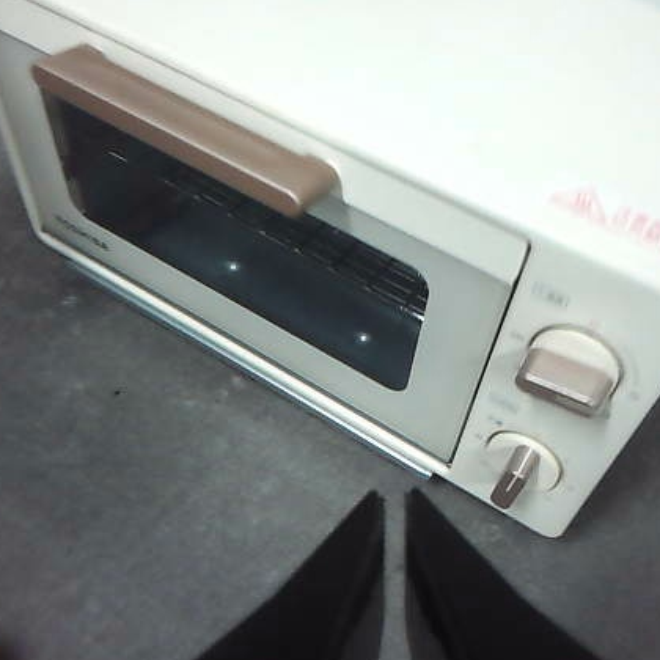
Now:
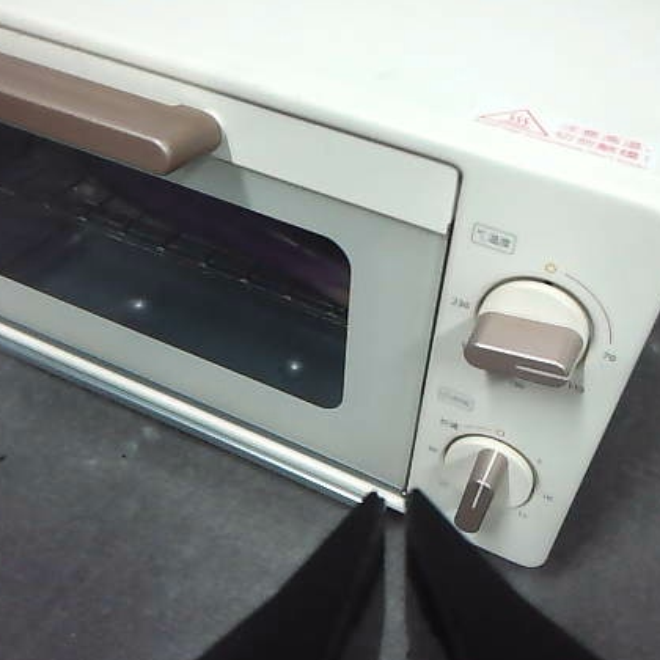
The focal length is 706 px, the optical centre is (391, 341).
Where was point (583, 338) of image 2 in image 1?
[614, 380]
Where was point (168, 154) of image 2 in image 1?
[298, 204]
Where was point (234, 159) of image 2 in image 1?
[345, 198]
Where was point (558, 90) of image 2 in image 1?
[622, 165]
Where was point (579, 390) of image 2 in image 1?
[605, 416]
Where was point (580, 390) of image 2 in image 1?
[607, 416]
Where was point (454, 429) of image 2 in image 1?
[498, 425]
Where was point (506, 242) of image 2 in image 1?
[560, 300]
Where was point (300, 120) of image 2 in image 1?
[404, 180]
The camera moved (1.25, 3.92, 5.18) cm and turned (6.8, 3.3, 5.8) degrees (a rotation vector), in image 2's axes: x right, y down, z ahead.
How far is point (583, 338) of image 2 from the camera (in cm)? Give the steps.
In image 1: (614, 380)
Lens distortion: small
Without the rotation = (614, 380) rotated by (-6.8, -3.3, -5.8) degrees = (579, 443)
Disparity in y = 443 - 338 = 105 px
Pixels from centre = 443 - 341 = 102 px
Depth = (focal length * move down - pixels from centre * move ahead) / disparity = (706 * 3.92 - 102 * 5.18) / 105 = (2767.52 - 528.36) / 105 = 2239.16 / 105 = 21.3 cm
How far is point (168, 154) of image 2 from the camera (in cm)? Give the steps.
In image 1: (298, 204)
Lens distortion: small
Without the rotation = (298, 204) rotated by (-6.8, -3.3, -5.8) degrees = (249, 300)
Disparity in y = 300 - 154 = 146 px
Pixels from centre = 300 - 341 = -41 px
Depth = (focal length * move down - pixels from centre * move ahead) / disparity = (706 * 3.92 - (-41) * 5.18) / 146 = (2767.52 - (-212.38)) / 146 = 2979.9 / 146 = 20.4 cm
